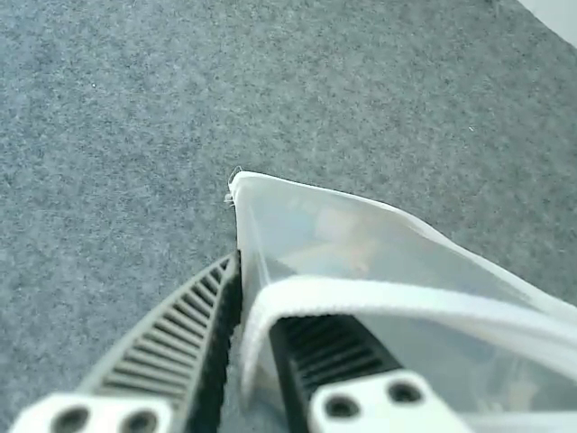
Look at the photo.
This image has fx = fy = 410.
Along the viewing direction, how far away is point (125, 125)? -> 27.9 cm
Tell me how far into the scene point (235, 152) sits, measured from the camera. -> 28.3 cm
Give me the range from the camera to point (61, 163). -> 26.8 cm
